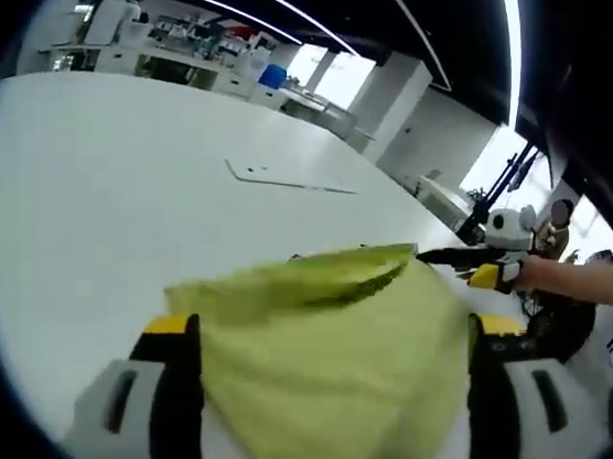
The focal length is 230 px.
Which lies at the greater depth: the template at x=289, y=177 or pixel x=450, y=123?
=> pixel x=450, y=123
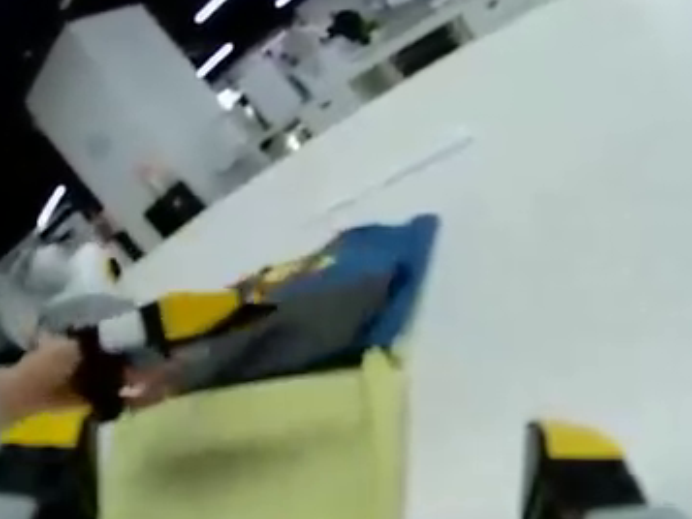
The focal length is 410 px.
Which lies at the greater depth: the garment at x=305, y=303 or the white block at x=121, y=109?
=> the white block
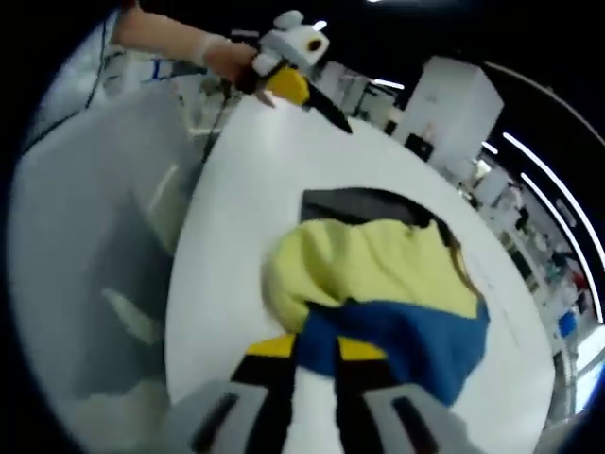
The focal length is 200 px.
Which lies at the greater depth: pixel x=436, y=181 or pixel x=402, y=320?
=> pixel x=436, y=181
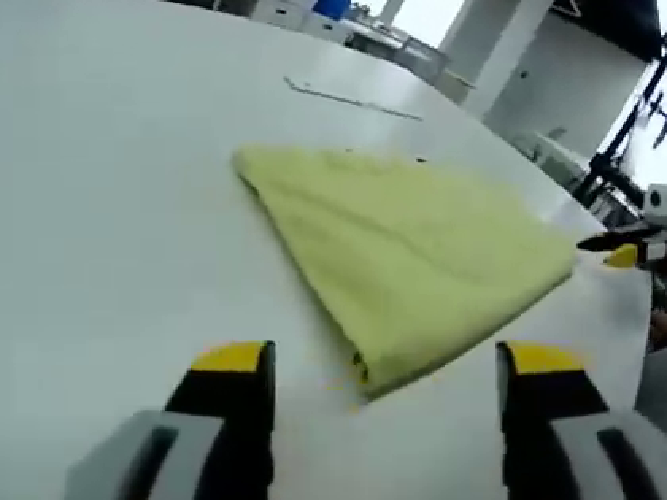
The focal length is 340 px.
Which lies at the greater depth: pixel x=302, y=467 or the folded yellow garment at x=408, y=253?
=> the folded yellow garment at x=408, y=253
